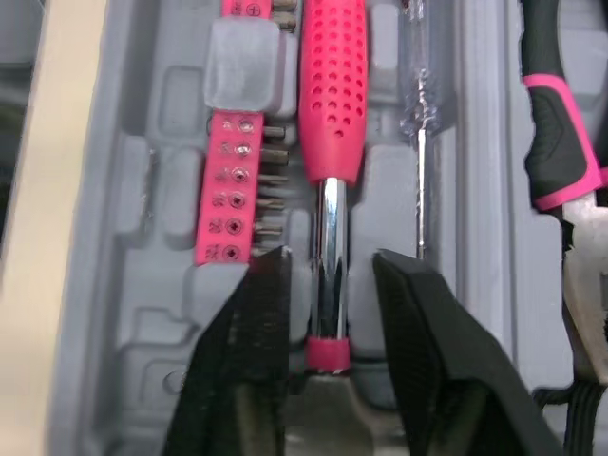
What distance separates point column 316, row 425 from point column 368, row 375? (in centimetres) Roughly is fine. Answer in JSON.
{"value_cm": 2}
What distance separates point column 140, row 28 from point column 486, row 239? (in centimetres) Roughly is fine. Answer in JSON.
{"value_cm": 13}
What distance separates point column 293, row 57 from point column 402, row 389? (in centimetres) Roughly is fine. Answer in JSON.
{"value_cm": 10}
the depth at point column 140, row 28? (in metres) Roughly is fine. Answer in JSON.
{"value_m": 0.12}
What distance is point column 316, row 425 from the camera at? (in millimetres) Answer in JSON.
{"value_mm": 98}
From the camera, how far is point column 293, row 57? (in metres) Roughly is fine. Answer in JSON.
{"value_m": 0.12}
